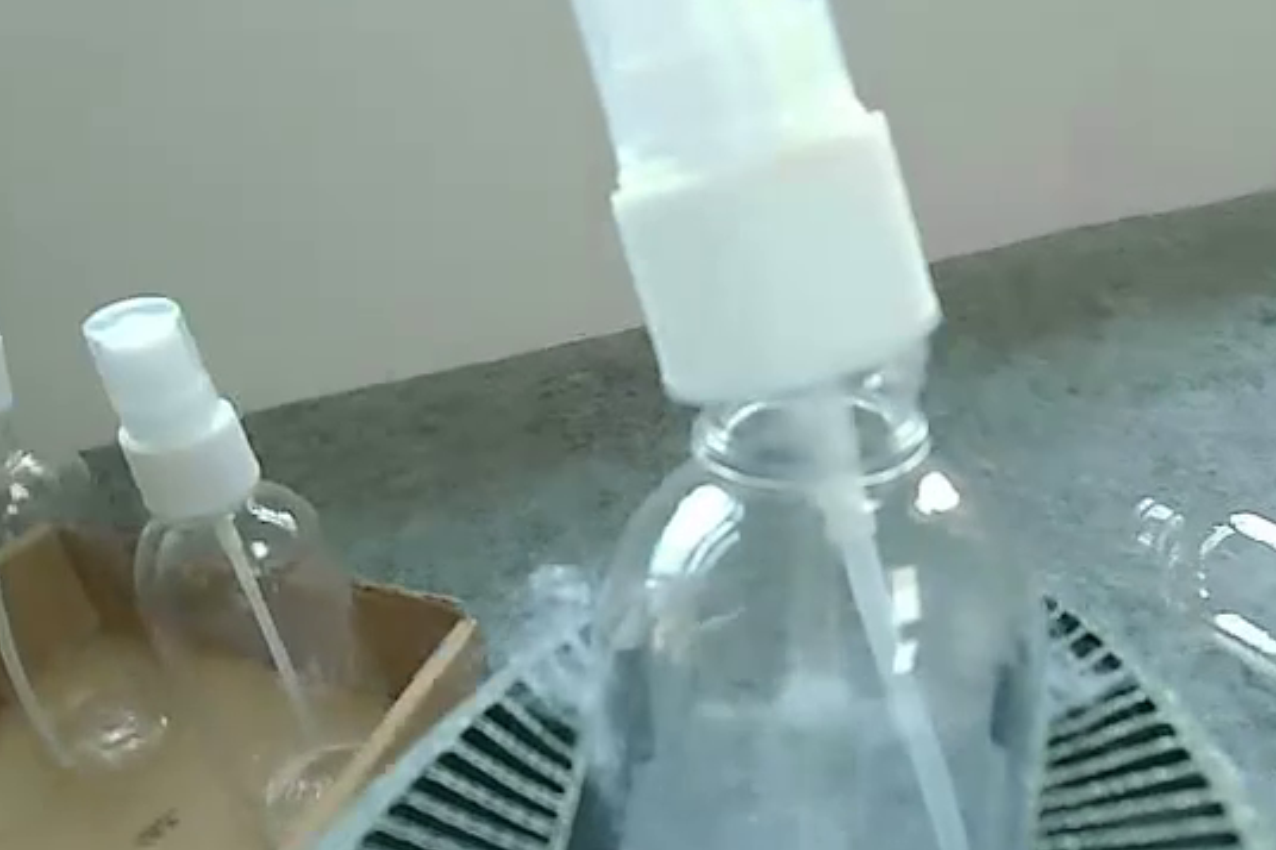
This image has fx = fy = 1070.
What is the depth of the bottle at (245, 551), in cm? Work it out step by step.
Actual span ~ 4.2 cm
Opposite edges: (138, 593), (318, 524)
Span in the image = sqrt((318 - 138)**2 + (593 - 524)**2) = 193 px
Depth = focal length * actual span / span in the image = 1070 * 4.2 / 193 = 23.3 cm
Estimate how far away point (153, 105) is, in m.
0.397
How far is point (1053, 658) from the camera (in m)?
0.100
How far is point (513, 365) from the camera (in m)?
0.499
